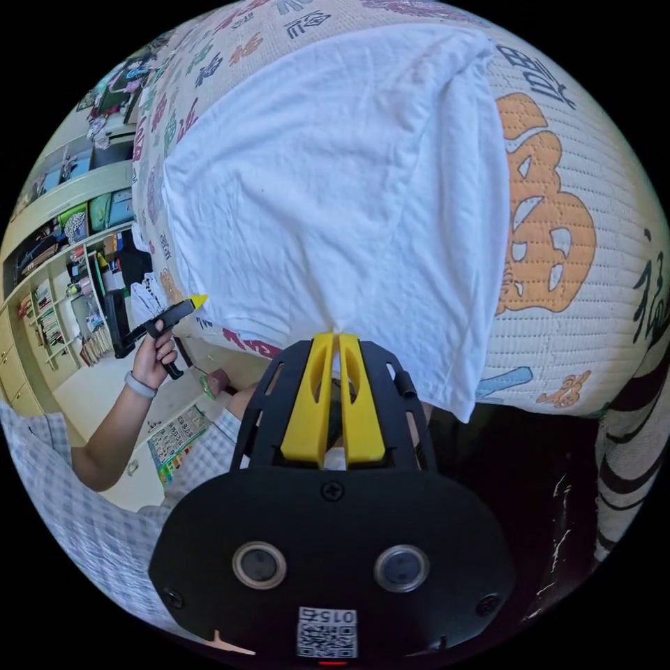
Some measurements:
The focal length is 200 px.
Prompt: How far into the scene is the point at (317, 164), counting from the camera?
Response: 4.8 in

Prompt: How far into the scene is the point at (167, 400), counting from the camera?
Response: 78.9 in

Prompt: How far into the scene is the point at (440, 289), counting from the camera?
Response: 5.0 in

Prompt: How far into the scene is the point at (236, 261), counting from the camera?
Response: 8.9 in

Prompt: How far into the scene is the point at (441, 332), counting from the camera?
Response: 5.6 in

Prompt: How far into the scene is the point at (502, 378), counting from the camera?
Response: 4.9 in

